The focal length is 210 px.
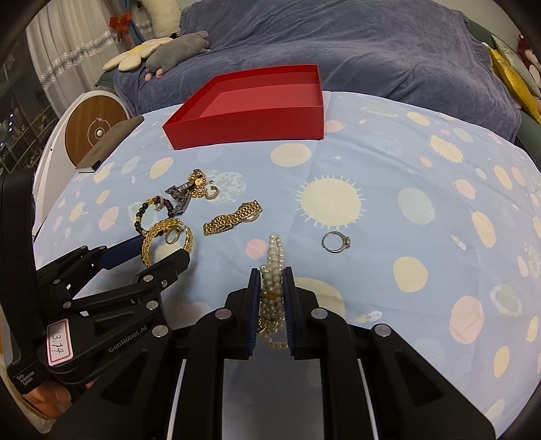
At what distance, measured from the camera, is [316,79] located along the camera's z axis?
37.5 centimetres

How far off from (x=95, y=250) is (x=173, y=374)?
5.94 inches

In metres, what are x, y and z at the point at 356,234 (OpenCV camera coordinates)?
(0.076, 0.013, 0.174)

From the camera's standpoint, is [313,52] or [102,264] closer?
[102,264]

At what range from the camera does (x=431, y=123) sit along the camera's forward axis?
0.865ft

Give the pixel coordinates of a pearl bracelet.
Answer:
(274, 261)

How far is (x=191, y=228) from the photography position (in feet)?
0.68

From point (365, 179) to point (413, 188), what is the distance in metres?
0.06

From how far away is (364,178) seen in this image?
0.21m

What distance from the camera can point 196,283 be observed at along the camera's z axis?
171 mm

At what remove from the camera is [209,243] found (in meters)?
0.19

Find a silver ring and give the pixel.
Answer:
(335, 242)

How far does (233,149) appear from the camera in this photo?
27.5 cm

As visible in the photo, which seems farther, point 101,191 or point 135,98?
point 135,98

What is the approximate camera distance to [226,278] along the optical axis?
0.17m

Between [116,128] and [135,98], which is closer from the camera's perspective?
[116,128]

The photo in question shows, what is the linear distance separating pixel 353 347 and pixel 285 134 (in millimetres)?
258

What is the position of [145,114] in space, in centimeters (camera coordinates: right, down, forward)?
(-38.0, -32.0, 48.9)

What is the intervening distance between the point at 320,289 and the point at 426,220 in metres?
0.13
